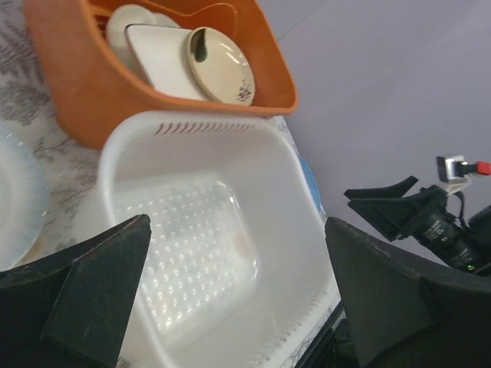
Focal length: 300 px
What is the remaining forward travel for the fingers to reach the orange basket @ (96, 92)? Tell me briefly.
0.185 m from the fingertips.

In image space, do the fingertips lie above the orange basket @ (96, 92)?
No.

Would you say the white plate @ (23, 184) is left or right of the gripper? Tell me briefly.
Hmm, left.

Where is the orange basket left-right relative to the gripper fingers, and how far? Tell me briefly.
0.145 m to the left, approximately.

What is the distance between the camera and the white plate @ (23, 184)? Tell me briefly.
I'd say 0.295 m.

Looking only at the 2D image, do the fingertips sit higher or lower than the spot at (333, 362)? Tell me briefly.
In the 2D image, the fingertips appear higher than the spot at (333, 362).

